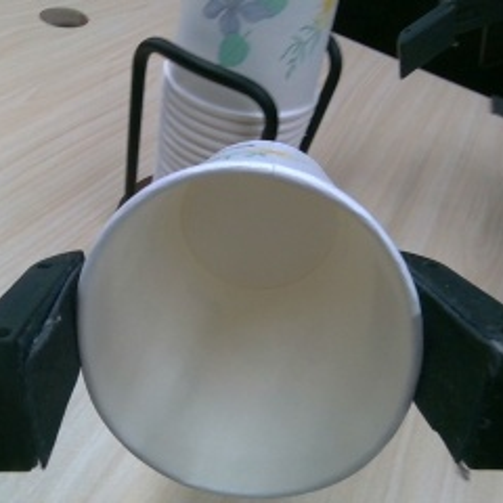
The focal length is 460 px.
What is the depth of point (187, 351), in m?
0.114
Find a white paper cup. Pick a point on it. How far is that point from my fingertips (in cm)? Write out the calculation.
Where the fingertips would meet: pixel (227, 282), depth ≈ 11.4 cm
White paper cup: pixel (248, 309), depth ≈ 14.5 cm
Forward = object depth − fingertip depth = 14.5 − 11.4 = 3.1 cm
Right of the fingertips ≈ 0.9 cm
Down from the fingertips ≈ 1.1 cm
Distance = √(forward² + right² + down²) = √(3.1² + 0.9² + 1.1²) = 3.4 cm
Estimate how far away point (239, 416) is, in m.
0.097
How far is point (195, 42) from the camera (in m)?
0.178
